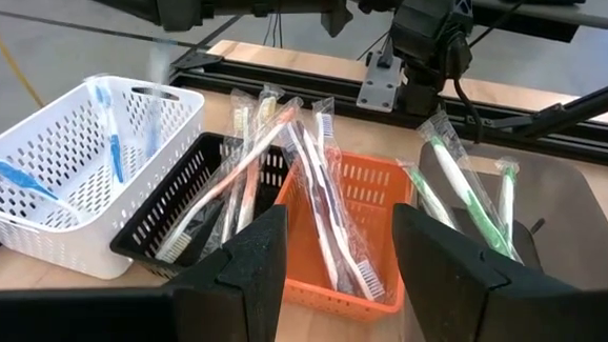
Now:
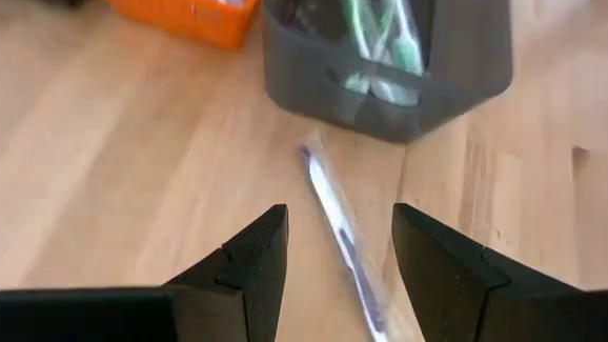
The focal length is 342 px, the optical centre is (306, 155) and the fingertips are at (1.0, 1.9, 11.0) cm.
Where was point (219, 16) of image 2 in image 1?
[369, 310]
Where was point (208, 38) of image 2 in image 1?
[350, 316]
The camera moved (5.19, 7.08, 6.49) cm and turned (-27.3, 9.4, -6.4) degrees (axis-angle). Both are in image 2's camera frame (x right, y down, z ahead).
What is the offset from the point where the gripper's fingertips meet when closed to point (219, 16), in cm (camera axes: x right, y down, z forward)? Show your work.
In image 1: (369, 310)
Lens distortion: small
With the camera's turn undone = (369, 310) rotated by (27.3, -9.4, 6.4) degrees = (301, 139)
Parallax in y = 139 - 16 = 123 px
Pixels from centre = 139 - 155 = -16 px
Depth = (focal length · move down - pixels from centre · move ahead) / parallax = (342 · 7.08 - (-16) · 6.49) / 123 = (2421.36 - (-103.84)) / 123 = 2525.2 / 123 = 20.5 cm
Right of the camera = (x - centre x) · depth / focal length = (219 - 306) · 20.5 / 342 = -5.2 cm
Down from the camera = (y - centre y) · depth / focal length = (16 - 155) · 20.5 / 342 = -8.3 cm
Offset = (right, down, depth) - fingertips = (-5.2, -8.3, 20.5) - (1.0, 1.9, 11.0) = (-6.2, -10.2, 9.5) cm
If I closed now, would that point be between the fingertips? no
